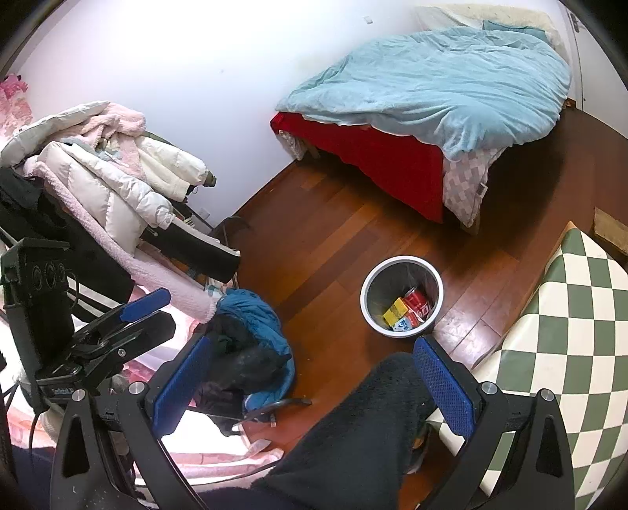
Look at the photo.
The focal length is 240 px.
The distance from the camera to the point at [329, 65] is 1439 mm.
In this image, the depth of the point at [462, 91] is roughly 494 mm.
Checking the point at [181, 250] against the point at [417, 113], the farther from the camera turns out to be the point at [181, 250].
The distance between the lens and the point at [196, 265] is 943 mm.
